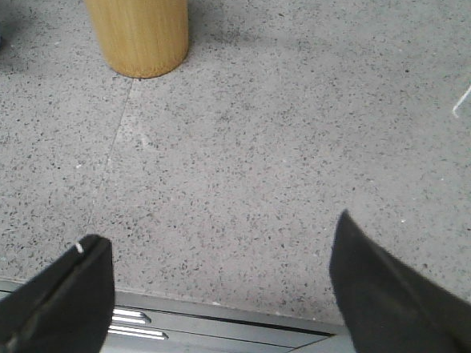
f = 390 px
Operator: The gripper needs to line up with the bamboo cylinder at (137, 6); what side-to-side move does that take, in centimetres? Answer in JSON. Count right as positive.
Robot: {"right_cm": -5.7}
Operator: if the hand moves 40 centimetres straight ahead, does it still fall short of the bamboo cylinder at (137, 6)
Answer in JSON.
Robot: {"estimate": false}
